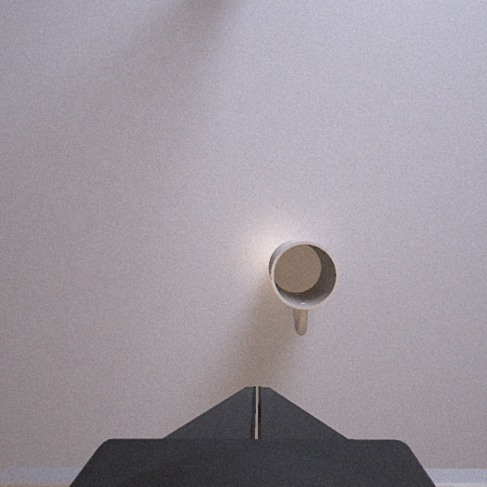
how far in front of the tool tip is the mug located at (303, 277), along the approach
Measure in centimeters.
Looks like 40.0 cm.

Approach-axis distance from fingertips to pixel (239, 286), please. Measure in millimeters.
Estimated 403 mm.

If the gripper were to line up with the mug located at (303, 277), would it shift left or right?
Right, judging by the image.

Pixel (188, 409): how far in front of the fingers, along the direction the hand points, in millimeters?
401 mm in the pointing direction.

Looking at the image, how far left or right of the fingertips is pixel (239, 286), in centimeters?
Approximately 2.6 cm left.

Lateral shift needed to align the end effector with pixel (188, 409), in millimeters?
Just about 92 mm left.

